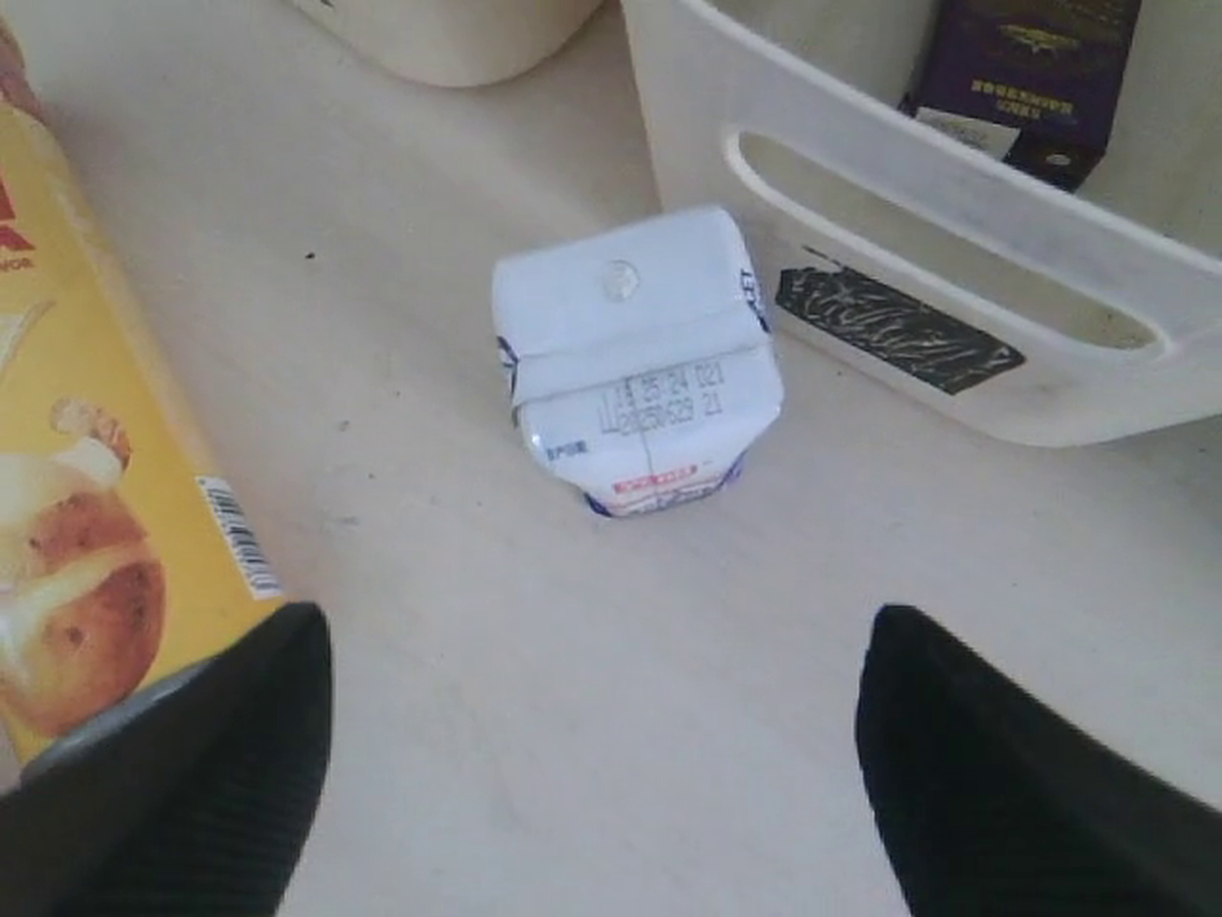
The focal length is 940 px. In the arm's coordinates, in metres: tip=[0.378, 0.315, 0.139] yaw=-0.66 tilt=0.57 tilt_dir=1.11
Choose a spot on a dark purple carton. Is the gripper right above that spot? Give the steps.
Dark purple carton: pixel (1020, 77)
Spot straight below the gripper: (657, 640)
Offset right in the image ≈ 0.095 m
Offset up in the image ≈ 0.146 m
Image right, in the arm's axes = (cos(yaw), sin(yaw)) = (cos(-0.66), sin(-0.66)) = (0.790, -0.613)
Image up, in the arm's axes = (-sin(yaw), cos(yaw)) = (0.613, 0.790)
Move = offset right · image right + offset up · image up = 0.095 · (0.790, -0.613) + 0.146 · (0.613, 0.790) = (0.165, 0.057) m
Goal = tip + move = (0.378, 0.315) + (0.165, 0.057) = (0.543, 0.372) m
Length of the move = √(0.165² + 0.057²) = 0.175 m
Lined up (within 0.02 m)? 0.175 ≥ 0.02, so no
